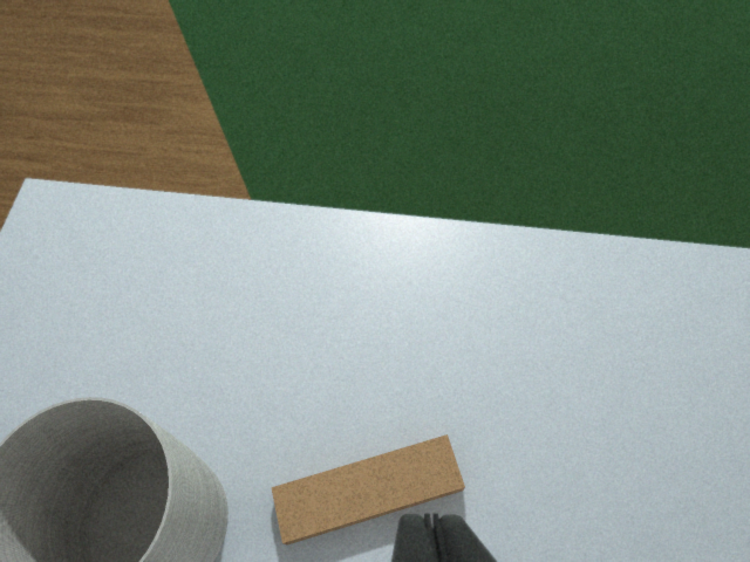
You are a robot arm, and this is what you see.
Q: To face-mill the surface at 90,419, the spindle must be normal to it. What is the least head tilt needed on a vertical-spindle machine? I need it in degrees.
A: Approx. 89°
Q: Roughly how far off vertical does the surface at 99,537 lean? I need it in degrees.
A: Approx. 90°
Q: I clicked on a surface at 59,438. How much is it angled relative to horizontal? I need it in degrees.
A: Approx. 89°
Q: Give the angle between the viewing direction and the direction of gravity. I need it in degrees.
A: Approx. 26°
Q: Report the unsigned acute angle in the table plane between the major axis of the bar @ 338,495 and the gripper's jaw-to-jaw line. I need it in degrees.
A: Approx. 17°
